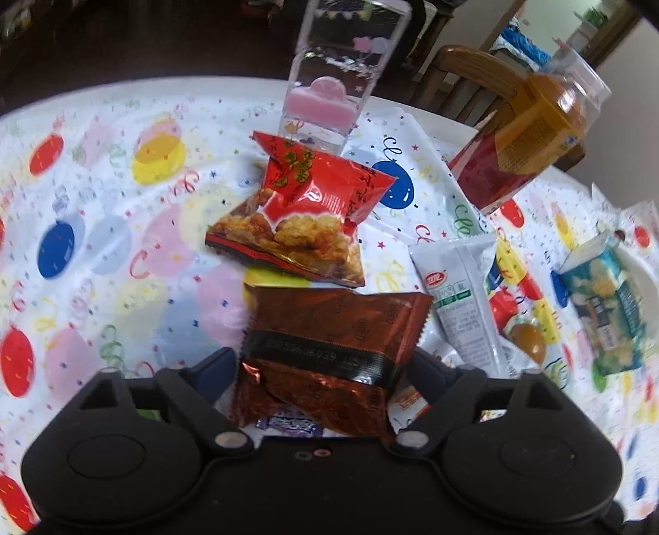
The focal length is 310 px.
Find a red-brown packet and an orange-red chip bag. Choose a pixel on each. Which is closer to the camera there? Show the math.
Red-brown packet: at (330, 353), depth: about 13.5 cm
Orange-red chip bag: at (300, 222), depth: about 15.8 cm
Depths: 13.5 < 15.8
Closer: red-brown packet
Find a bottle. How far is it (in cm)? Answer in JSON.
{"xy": [552, 110], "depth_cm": 15.0}
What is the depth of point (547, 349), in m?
0.227
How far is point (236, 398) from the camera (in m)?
0.148
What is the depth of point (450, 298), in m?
0.202
